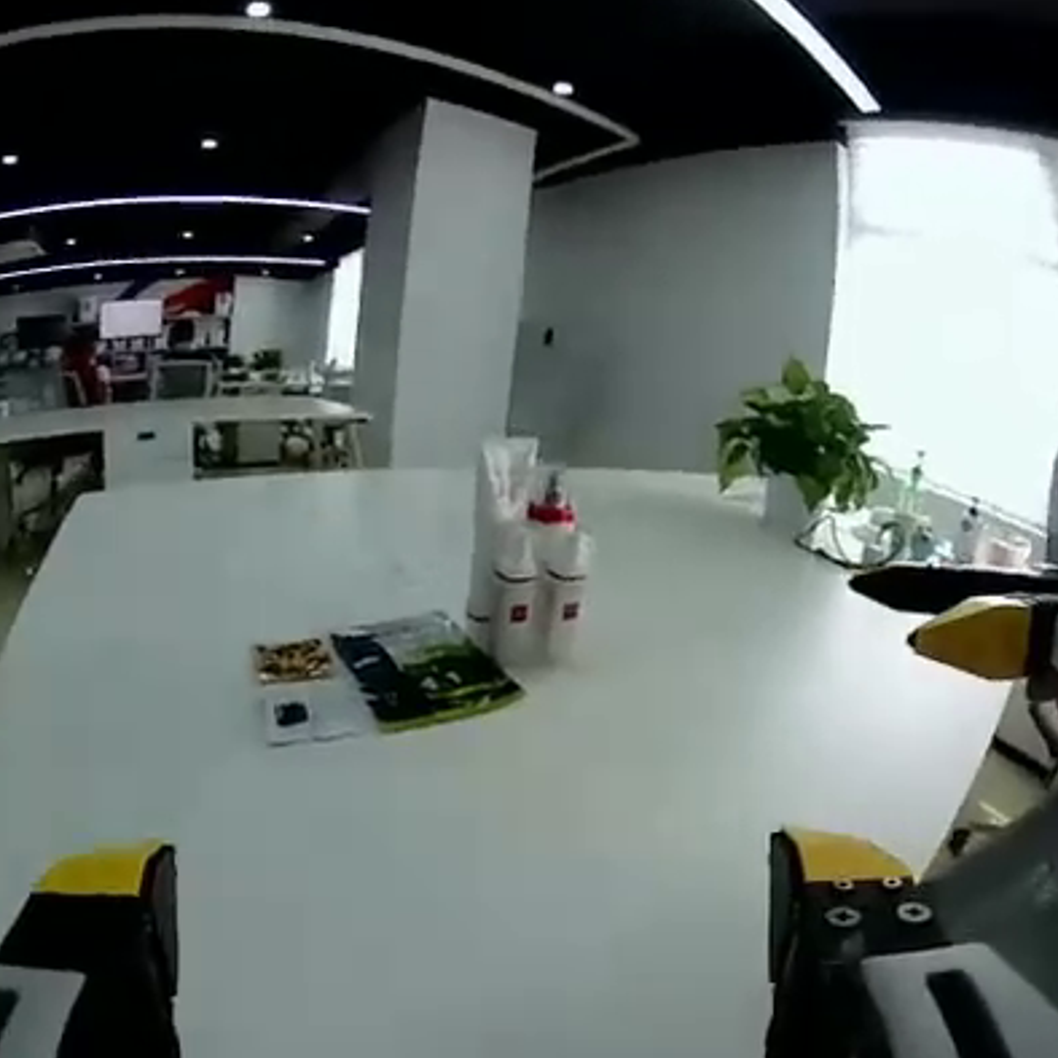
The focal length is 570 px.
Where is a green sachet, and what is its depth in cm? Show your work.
Location: (428, 669)
Edge pixels: (351, 684), (488, 656)
Size in pixels = √((488 - 351)² + (684 - 656)²) = 140 px
Physical size ≈ 11.7 cm
Distance from the camera = focal length × physical size / size in pixels = 570 × 11.7 / 140 = 47.6 cm
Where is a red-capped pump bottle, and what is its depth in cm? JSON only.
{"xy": [551, 535], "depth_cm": 46.3}
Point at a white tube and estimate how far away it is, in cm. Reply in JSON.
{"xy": [500, 492], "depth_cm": 44.3}
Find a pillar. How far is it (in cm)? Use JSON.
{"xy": [444, 283], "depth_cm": 259.2}
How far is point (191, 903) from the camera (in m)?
0.225
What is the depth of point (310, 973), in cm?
20.3
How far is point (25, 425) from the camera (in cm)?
200.7
